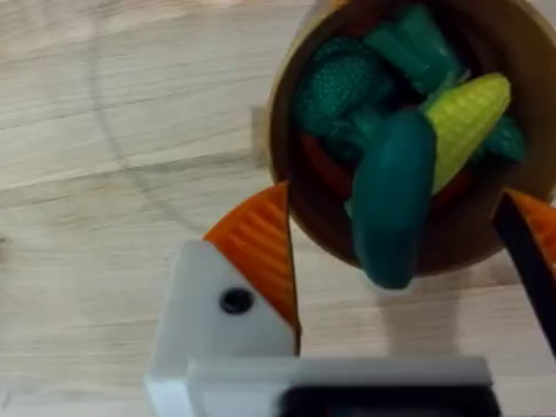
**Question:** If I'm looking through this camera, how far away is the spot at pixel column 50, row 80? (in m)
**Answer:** 0.316 m

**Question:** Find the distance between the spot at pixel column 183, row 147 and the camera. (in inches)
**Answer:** 12.3 in

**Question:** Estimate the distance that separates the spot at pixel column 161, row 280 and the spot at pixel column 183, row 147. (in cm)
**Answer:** 10.9 cm

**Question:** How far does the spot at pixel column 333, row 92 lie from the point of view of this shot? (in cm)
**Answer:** 22.0 cm

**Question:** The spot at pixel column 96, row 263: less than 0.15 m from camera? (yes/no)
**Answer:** No

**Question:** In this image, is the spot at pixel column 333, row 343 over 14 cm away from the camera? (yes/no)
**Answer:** Yes

